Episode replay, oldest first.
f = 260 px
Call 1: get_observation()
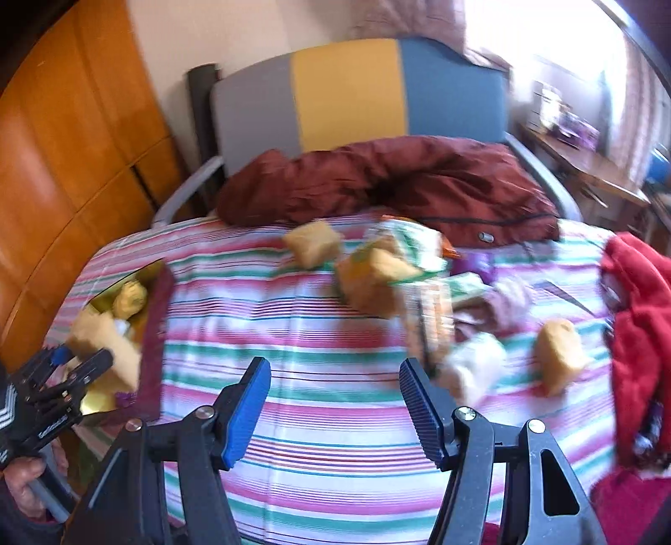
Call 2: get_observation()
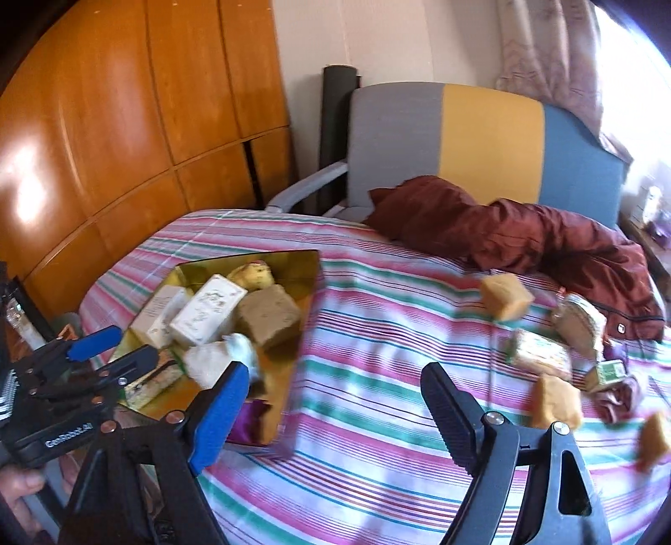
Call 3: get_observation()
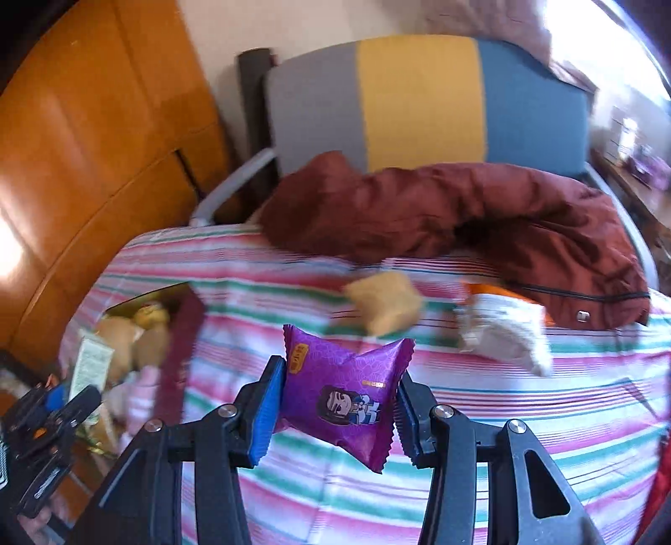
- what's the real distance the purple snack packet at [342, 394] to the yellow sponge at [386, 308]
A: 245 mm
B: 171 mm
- B
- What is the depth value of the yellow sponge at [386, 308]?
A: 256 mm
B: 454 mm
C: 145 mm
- A
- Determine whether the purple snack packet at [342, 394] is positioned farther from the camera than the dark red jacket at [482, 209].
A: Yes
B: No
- B
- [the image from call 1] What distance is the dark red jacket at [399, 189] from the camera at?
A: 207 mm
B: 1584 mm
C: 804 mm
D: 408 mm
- D
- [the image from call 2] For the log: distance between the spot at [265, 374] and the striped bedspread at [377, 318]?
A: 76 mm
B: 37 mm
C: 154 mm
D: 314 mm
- C
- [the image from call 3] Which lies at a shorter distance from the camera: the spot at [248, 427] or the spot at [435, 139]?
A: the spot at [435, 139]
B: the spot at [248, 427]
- B
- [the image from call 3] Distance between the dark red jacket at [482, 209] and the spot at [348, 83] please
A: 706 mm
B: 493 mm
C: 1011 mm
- A
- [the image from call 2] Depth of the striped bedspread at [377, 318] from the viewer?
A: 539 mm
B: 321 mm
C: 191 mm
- B
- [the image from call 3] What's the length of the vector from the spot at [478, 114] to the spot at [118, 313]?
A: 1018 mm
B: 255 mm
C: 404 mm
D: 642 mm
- A
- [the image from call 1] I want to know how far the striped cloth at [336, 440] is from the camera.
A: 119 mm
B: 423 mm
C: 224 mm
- C
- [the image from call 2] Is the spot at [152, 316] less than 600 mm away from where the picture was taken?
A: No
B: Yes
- B
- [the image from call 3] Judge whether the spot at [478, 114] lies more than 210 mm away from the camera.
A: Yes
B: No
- A
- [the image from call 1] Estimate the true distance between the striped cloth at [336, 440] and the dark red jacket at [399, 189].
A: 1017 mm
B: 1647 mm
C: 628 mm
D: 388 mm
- D
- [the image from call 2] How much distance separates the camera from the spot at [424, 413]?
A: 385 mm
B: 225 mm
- B
